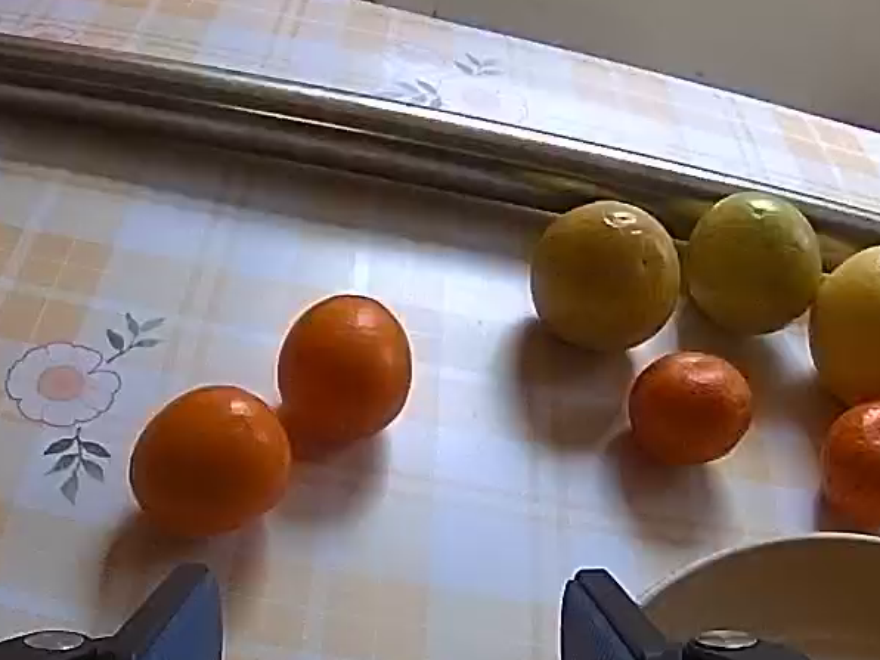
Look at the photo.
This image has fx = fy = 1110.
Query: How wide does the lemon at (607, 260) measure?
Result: roughly 1.7 inches
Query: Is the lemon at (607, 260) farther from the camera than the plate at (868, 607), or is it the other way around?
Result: the lemon
